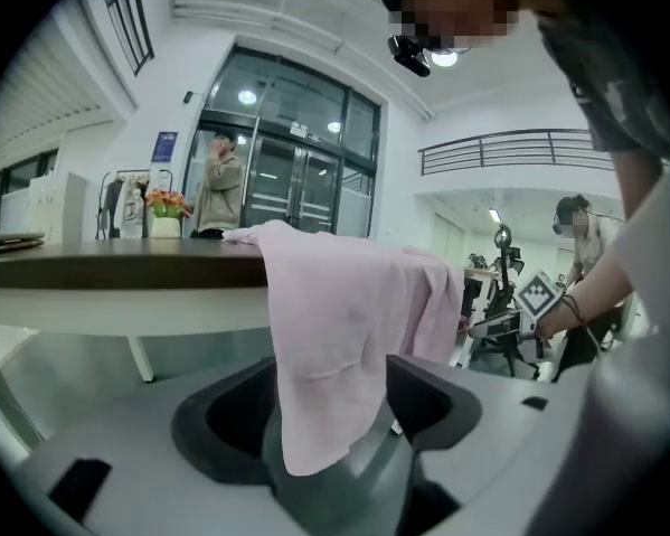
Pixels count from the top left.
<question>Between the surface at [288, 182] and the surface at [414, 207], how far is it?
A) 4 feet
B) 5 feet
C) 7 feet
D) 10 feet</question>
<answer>D)</answer>
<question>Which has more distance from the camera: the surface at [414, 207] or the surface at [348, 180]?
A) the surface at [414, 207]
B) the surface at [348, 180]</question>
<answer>A)</answer>
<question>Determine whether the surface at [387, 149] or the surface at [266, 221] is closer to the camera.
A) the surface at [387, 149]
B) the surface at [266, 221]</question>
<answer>B)</answer>
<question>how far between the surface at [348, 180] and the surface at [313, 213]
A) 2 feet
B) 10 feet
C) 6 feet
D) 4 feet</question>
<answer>D)</answer>
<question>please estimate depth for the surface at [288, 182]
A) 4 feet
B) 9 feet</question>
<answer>B)</answer>
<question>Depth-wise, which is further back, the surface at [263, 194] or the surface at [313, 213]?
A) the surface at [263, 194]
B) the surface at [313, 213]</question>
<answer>B)</answer>
